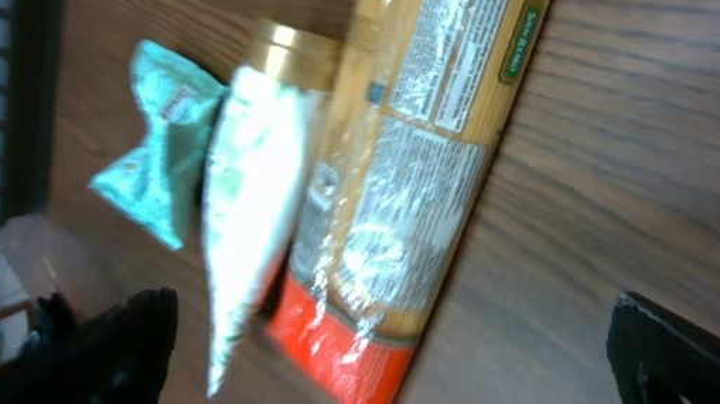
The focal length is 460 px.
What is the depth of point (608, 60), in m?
0.17
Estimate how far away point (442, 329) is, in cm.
22.2
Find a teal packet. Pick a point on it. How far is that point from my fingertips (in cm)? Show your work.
Where the fingertips would meet: pixel (388, 316), depth ≈ 9.5 cm
Teal packet: pixel (146, 184), depth ≈ 32.0 cm
Ahead = object depth - fingertip depth = 32.0 - 9.5 = 22.5 cm
Right of the fingertips ≈ -17.0 cm
Down from the fingertips ≈ -0.9 cm
Straight-line distance = √(ahead² + right² + down²) = √(22.5² + (-17.0)² + (-0.9)²) = 28.2 cm
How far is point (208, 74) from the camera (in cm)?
30.5
